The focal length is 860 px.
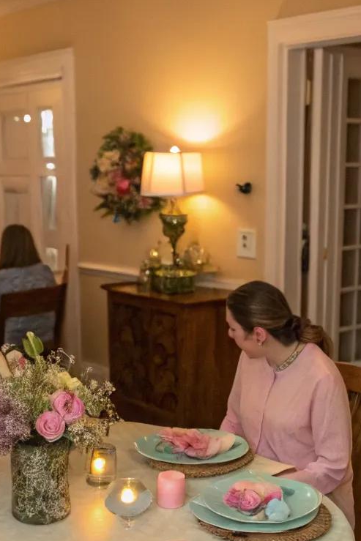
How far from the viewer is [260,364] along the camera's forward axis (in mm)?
2498

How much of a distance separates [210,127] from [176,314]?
3.37 feet

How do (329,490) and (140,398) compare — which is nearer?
(329,490)

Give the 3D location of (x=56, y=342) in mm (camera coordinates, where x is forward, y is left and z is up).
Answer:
(4760, 695, -407)

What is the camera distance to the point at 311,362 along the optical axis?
7.78ft

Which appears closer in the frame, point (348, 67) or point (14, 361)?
point (14, 361)

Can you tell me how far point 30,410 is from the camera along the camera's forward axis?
5.74 feet

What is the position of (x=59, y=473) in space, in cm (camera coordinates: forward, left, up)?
(184, 26, -45)

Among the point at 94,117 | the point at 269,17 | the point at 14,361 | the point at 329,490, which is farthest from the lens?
the point at 94,117

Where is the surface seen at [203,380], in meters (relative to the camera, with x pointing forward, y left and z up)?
(4.29, -0.12, -0.55)

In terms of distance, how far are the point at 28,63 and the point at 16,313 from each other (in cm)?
207

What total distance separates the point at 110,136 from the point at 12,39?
144cm

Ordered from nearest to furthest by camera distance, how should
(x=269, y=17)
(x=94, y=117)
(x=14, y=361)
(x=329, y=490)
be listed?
(x=14, y=361)
(x=329, y=490)
(x=269, y=17)
(x=94, y=117)

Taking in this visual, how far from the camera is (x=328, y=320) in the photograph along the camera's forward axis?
14.8ft

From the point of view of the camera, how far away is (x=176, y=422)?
4.31m

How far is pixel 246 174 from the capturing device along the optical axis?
4.39 m

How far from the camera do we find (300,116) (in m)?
4.24

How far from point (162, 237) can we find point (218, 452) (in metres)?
2.75

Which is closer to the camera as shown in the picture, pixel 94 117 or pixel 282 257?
pixel 282 257

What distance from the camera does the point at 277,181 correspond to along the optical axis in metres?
4.24

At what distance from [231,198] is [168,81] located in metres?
0.79

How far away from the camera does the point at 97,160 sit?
504 cm

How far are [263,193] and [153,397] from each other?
1.18 meters
